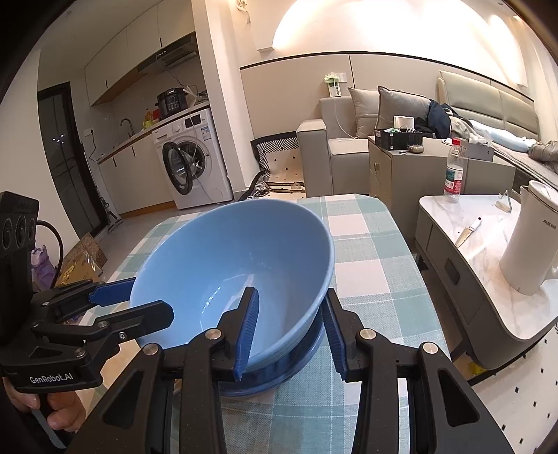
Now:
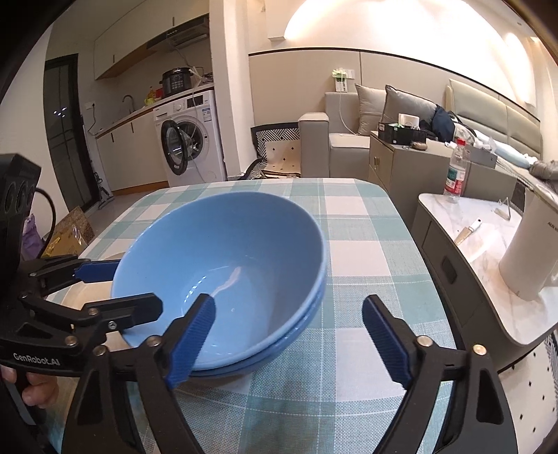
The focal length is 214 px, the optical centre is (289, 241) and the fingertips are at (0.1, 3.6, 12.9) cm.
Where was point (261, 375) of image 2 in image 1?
[283, 387]
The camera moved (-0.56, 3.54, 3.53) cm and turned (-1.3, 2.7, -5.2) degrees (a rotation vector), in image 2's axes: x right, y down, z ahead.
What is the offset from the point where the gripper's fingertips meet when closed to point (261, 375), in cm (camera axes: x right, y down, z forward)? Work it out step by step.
Match in image 1: (283, 387)
Lens distortion: too large to triangulate
Estimated depth: about 16.2 cm
Right of the camera: about -2.4 cm
Down from the camera: about 11.9 cm
Offset = (right, down, depth) - fingertips = (-2.4, 11.9, 16.2) - (0.1, 3.6, 12.9) = (-2.5, 8.3, 3.3) cm
Would the fingertips close on that exact spot? no
